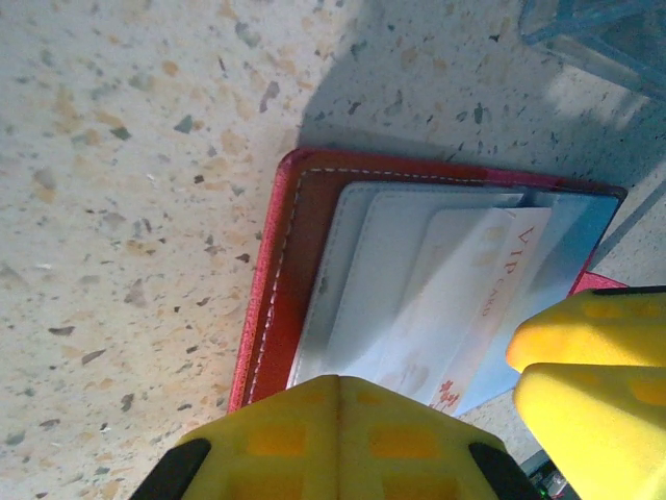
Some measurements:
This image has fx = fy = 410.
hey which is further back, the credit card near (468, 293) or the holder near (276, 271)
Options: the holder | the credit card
the credit card

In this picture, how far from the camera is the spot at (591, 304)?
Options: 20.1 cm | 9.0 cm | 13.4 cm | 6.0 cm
13.4 cm

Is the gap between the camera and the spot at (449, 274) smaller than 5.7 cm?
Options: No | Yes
No

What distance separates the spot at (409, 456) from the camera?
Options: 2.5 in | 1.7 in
2.5 in

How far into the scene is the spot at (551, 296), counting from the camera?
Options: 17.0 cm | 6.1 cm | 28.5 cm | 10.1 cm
17.0 cm

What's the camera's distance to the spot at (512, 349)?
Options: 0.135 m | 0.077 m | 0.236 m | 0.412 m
0.135 m

